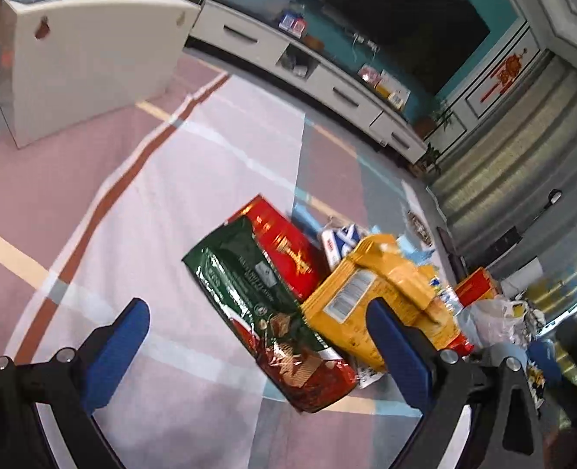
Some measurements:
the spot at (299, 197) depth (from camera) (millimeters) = 295
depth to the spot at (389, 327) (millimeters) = 93
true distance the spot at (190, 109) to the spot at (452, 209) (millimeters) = 2686
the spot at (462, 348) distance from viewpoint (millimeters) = 295
